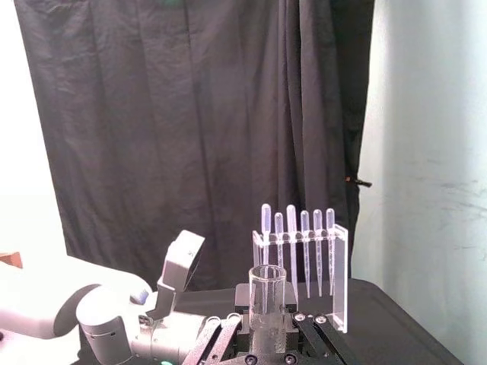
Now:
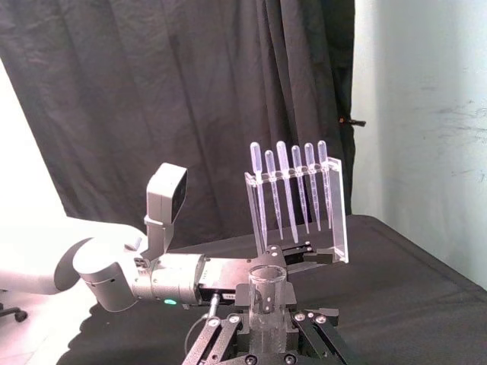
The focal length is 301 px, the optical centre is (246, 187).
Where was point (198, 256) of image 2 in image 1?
[202, 318]
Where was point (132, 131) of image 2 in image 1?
[143, 165]
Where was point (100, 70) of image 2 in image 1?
[122, 105]
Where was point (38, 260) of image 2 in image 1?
[41, 302]
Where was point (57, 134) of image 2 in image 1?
[71, 159]
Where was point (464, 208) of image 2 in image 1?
[465, 284]
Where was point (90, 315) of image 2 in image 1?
[77, 358]
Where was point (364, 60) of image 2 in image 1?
[374, 124]
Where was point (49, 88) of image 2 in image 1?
[71, 116]
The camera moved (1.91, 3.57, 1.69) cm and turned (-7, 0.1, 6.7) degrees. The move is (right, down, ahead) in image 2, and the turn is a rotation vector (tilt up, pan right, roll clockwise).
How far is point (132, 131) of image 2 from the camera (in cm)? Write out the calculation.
Same point in image 1: (143, 165)
Lens distortion: small
Corrected for the turn = (143, 165) rotated by (7, -0.1, -6.7) degrees = (137, 140)
Parallax in y = 140 - 131 = 9 px, too small to triangulate
Depth by eye ≈ 120.8 cm
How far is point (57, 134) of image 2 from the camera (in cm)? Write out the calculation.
Same point in image 1: (71, 159)
Lens distortion: small
Corrected for the turn = (71, 159) rotated by (7, -0.1, -6.7) degrees = (63, 143)
Parallax in y = 143 - 134 = 9 px, too small to triangulate
Depth by eye ≈ 125.0 cm
